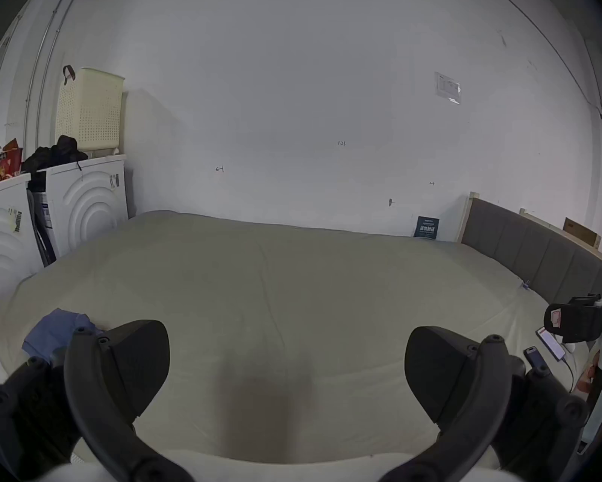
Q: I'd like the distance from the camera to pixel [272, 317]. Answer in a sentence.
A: The depth is 48.6cm.
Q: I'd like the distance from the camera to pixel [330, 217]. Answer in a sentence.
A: The depth is 118.3cm.
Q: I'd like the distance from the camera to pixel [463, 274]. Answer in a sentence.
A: The depth is 75.5cm.
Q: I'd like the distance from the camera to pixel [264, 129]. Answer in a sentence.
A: The depth is 99.3cm.
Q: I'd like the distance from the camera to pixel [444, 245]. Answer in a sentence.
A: The depth is 108.0cm.
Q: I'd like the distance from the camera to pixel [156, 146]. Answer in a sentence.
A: The depth is 98.3cm.
